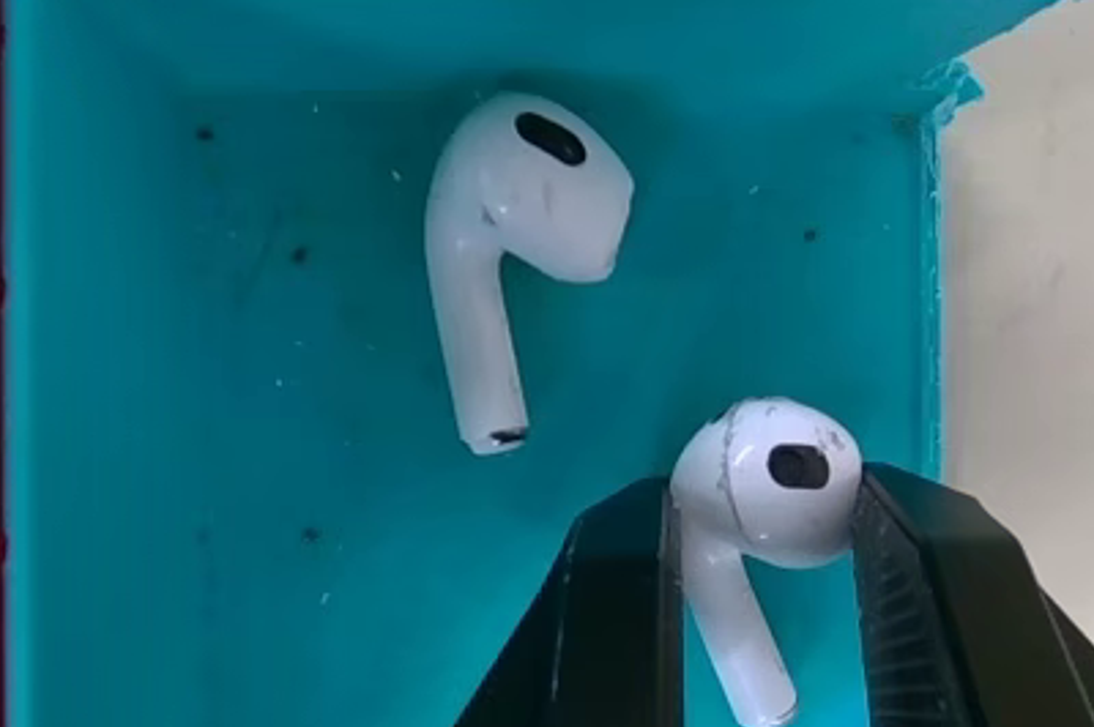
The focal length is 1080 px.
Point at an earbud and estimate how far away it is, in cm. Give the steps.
Pixel: (531, 187)
Edges: (445, 370), (574, 116)
Size in the image = √((574 − 445)² + (370 − 116)²) = 285 px
True size ≈ 2.8 cm
Depth = focal length × true size / size in the image = 1080 × 2.8 / 285 = 10.6 cm
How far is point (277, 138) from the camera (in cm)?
10.9
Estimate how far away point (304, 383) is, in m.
0.11
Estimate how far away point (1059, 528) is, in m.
0.14
